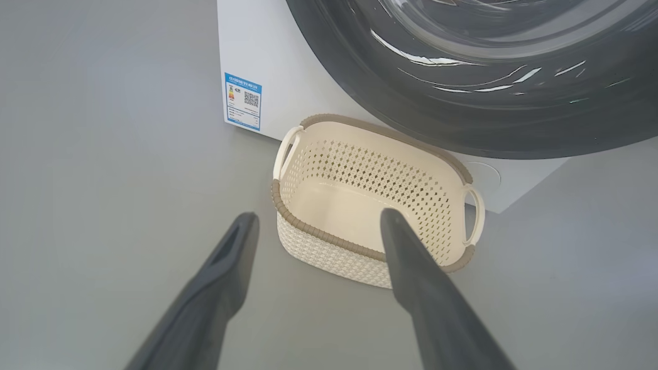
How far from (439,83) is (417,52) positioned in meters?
0.047

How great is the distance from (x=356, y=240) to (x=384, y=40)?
1.015ft

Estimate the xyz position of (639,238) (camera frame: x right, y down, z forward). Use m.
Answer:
(0.687, 0.119, 0.666)

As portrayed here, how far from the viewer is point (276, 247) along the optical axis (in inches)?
18.55

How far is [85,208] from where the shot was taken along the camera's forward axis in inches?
17.30

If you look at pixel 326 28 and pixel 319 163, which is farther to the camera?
pixel 319 163

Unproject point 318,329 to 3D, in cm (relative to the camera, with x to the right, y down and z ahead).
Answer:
(-1.4, 19.1, 41.6)

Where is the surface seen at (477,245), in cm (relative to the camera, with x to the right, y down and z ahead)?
(26.4, 10.9, 55.3)

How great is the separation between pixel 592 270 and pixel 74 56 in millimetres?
1123

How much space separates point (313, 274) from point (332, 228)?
0.088 metres

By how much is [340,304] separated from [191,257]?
21.9 centimetres

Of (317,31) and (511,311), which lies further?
(511,311)

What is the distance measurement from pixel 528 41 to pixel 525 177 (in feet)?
0.834

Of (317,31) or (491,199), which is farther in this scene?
(491,199)

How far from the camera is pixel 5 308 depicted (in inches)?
13.76

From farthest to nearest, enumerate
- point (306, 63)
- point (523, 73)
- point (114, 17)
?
point (114, 17) → point (306, 63) → point (523, 73)

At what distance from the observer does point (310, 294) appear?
0.441 meters

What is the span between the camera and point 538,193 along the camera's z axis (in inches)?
26.69

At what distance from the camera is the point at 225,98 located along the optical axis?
0.530 meters

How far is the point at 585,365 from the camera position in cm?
46.2

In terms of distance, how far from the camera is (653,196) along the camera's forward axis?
778 mm

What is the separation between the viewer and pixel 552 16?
1.086ft

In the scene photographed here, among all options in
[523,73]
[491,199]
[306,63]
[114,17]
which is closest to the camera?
[523,73]
